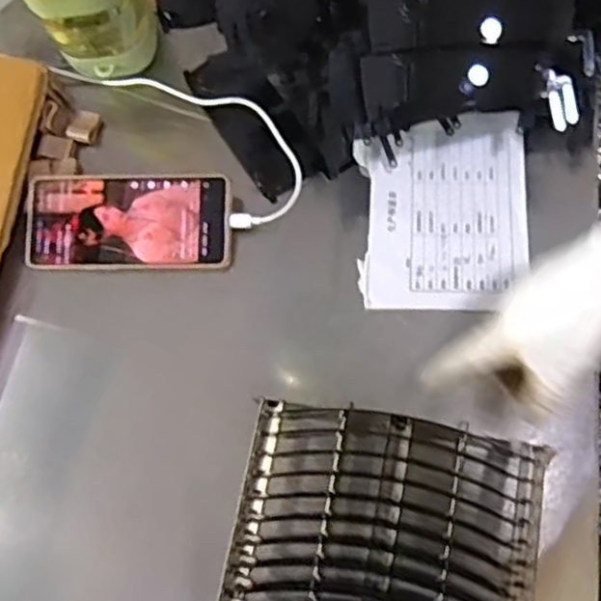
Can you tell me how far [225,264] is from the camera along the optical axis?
0.583m

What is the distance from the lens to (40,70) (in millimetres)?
625

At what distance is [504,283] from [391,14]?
9.90 inches

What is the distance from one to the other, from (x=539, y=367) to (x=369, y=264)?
0.188 m

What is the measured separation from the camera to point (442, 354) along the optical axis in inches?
17.74

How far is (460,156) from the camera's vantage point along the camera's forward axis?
57.8 centimetres

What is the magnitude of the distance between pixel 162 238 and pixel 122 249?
0.033m

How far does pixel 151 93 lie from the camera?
640 millimetres

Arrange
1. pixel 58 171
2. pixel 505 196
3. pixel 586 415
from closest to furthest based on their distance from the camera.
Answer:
pixel 586 415 → pixel 505 196 → pixel 58 171

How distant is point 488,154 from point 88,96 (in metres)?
0.372

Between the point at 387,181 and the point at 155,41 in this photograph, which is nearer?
the point at 387,181

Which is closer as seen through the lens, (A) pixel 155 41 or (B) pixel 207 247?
(B) pixel 207 247

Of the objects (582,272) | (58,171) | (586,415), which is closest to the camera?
(582,272)

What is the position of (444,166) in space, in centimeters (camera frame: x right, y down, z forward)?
(12.0, -11.2, 57.9)

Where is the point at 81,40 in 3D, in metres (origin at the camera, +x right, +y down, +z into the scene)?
(-0.187, -0.227, 0.640)

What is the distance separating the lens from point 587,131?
1.837 ft

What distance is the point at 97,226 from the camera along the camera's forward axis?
1.948 ft

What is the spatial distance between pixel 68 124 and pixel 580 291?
0.469 metres

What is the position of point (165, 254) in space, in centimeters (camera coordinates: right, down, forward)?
(-10.5, -3.7, 58.1)

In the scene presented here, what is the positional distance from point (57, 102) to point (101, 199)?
11.5 centimetres

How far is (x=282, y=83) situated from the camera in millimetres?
607

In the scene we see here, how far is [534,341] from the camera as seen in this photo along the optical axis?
15.47 inches

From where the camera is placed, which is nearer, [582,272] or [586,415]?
[582,272]
